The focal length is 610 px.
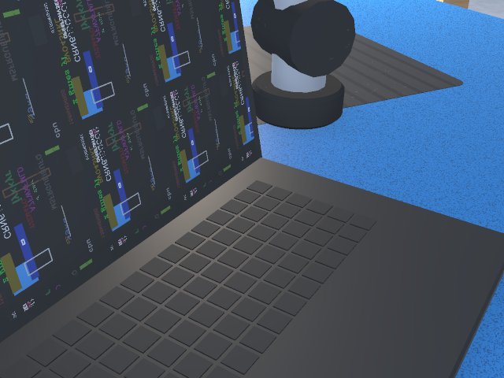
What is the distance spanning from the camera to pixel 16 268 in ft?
1.169

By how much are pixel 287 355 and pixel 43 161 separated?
0.184 m

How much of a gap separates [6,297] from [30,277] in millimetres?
18

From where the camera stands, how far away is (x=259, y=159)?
1.833 feet

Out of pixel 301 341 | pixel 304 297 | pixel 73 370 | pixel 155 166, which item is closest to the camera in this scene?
pixel 73 370

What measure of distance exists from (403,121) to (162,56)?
0.327 m

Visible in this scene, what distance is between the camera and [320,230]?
0.461 m

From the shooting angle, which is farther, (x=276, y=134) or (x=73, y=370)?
(x=276, y=134)

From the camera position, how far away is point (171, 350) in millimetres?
350

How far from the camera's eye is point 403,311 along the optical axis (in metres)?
0.384

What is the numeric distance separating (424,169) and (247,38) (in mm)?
441

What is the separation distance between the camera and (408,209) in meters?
0.489

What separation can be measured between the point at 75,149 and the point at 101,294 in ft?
0.311

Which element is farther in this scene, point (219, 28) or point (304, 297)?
point (219, 28)

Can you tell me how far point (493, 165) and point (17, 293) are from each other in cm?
44.0

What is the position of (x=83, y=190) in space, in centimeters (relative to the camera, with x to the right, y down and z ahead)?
(-10.8, 0.1, 39.2)

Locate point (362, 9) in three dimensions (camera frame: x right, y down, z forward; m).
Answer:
(0.199, -0.324, 1.095)

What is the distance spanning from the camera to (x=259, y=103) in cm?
64.9

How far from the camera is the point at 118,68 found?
0.404 metres

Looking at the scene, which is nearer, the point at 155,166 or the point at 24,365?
the point at 24,365

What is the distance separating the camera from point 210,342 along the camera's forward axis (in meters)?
0.356

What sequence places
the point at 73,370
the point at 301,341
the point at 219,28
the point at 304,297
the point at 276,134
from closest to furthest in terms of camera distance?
the point at 73,370
the point at 301,341
the point at 304,297
the point at 219,28
the point at 276,134

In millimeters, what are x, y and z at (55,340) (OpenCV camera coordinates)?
(-115, 89, 357)
